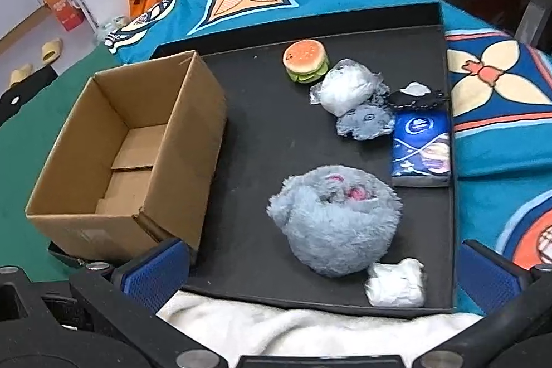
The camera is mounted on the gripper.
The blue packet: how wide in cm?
Close to 5.1 centimeters.
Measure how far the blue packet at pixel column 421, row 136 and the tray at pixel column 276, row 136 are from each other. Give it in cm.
Approximately 15.9 centimeters.
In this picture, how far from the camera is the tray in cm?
Roughly 44.5 centimeters from the viewpoint.
